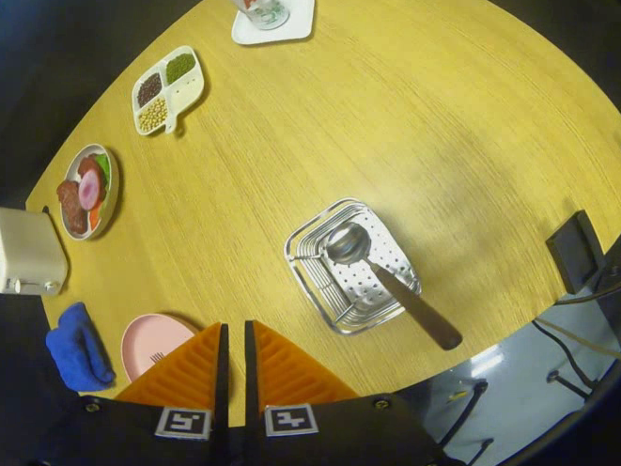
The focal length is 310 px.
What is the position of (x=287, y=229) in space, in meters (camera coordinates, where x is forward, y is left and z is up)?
(0.343, 0.026, 0.004)

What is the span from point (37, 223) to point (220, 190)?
51.2 centimetres

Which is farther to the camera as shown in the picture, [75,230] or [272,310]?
[75,230]

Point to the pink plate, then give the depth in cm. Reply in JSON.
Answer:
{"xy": [141, 341], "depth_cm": 38.7}

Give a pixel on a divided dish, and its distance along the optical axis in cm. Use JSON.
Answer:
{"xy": [167, 90], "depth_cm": 42.5}

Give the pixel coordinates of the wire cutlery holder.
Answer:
(308, 249)

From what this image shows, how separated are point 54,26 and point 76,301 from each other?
0.66 metres

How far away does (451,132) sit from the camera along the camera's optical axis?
0.953 feet

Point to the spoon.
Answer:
[386, 275]

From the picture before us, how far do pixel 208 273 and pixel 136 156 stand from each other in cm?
28.0

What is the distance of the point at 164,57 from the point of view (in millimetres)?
444

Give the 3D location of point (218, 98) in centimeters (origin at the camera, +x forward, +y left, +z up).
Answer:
(39.9, 12.8, 22.9)

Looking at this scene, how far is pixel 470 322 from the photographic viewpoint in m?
0.27

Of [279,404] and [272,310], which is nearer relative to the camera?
[279,404]

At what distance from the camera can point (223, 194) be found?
1.237 feet

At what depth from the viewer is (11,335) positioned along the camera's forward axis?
23.77 inches

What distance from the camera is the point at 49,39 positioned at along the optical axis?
31.6 cm

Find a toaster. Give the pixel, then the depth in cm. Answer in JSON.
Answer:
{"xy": [26, 251], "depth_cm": 41.4}

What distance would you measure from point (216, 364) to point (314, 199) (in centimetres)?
25.6

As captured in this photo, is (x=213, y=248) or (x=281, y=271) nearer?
(x=281, y=271)

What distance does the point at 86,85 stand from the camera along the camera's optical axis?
1.611 feet

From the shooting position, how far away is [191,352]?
0.11 m

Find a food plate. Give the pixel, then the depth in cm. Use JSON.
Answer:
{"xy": [89, 191], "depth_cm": 45.2}
